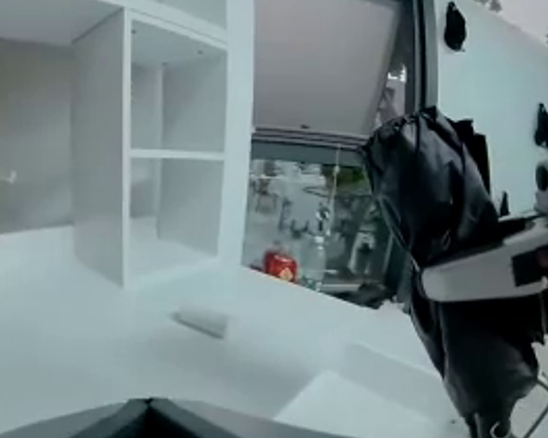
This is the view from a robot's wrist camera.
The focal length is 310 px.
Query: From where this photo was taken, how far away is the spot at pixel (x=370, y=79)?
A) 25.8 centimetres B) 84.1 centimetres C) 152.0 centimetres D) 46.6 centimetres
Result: C)
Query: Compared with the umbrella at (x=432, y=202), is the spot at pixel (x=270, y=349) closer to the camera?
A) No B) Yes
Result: A)
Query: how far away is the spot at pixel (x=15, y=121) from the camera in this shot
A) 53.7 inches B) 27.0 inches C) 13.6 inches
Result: B)
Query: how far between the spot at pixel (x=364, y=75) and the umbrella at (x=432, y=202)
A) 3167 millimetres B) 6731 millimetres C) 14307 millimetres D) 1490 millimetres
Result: D)
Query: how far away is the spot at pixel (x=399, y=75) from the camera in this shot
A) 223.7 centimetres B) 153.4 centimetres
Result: B)
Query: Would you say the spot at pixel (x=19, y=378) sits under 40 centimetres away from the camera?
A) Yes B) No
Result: A)
